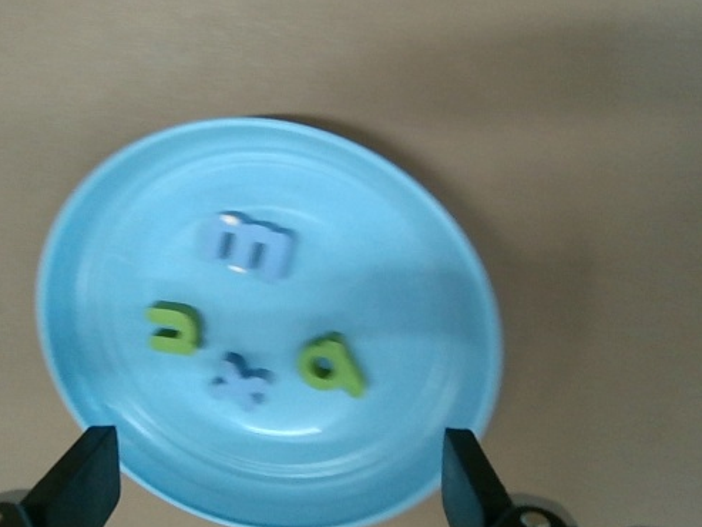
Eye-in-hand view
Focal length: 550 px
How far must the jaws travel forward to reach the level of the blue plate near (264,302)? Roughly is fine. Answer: It's 9 centimeters.
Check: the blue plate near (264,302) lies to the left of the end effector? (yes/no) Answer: Yes
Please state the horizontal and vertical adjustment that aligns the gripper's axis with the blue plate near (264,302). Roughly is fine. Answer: The gripper should go 1 centimeter to the left and 3 centimeters up.
